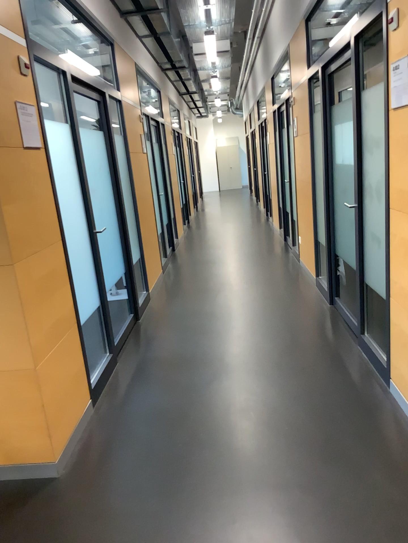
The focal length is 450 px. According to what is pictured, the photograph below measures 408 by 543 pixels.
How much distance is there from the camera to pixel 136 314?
4289 millimetres

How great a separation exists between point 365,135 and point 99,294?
6.87 ft

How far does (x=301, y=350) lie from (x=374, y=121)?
1654mm

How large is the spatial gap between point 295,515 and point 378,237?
61.7 inches

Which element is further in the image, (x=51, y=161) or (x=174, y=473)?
(x=51, y=161)

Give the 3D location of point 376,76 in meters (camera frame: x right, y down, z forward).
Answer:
(0.89, -1.01, 2.36)

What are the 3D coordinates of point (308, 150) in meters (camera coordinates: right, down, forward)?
(1.03, -1.19, 4.51)

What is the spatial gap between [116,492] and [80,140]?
2240 millimetres

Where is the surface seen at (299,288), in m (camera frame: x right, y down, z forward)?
(1.01, 0.20, 4.79)

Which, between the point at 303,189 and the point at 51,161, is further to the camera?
the point at 303,189

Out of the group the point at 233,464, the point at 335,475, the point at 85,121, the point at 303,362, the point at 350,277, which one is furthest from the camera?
the point at 350,277

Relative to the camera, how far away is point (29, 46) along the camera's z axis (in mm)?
2311

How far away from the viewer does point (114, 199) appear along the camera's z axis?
405 centimetres

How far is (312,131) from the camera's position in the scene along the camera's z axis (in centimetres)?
434

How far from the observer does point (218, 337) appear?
12.1 feet

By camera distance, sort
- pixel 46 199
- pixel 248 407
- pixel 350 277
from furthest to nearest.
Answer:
pixel 350 277 → pixel 248 407 → pixel 46 199

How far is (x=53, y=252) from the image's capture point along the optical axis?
2.42 metres

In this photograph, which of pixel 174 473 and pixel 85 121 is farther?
pixel 85 121

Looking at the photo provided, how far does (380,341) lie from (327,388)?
18.2 inches

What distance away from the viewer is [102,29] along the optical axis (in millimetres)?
4000

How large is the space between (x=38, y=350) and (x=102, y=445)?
2.18 feet

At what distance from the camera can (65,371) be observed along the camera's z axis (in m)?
2.45

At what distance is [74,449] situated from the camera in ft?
7.84
